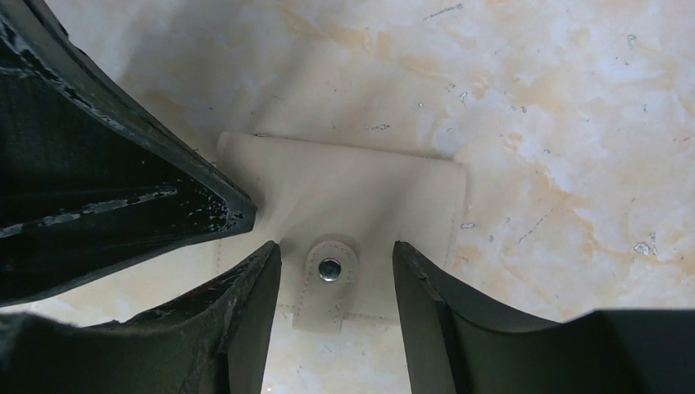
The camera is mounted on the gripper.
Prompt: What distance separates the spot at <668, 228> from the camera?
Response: 167 mm

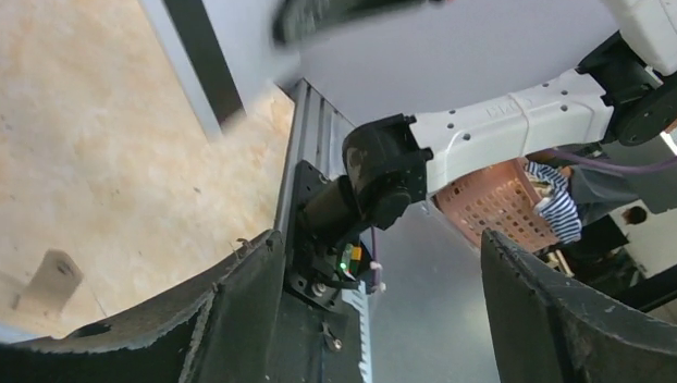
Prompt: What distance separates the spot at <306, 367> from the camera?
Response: 395 mm

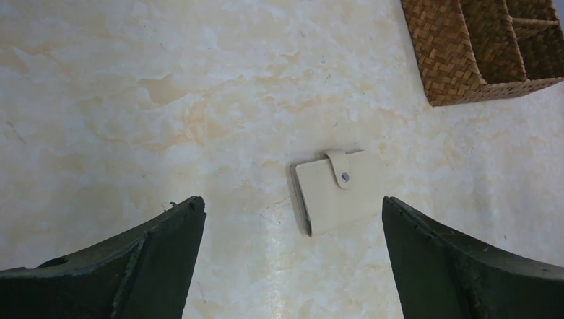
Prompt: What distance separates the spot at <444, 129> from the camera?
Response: 446 mm

